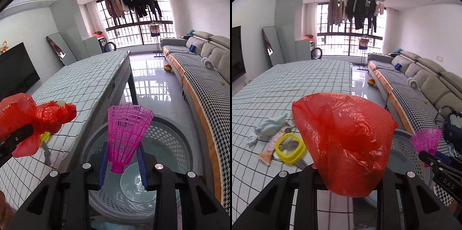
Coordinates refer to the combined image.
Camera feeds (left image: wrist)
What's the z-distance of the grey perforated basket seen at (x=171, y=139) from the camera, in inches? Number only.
10.1
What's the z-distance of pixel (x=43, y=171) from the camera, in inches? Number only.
8.0
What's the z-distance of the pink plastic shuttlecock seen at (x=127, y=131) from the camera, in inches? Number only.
4.1
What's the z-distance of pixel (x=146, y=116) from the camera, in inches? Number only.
4.0
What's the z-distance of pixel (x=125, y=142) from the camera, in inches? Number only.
4.1
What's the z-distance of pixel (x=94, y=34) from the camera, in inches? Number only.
105.1
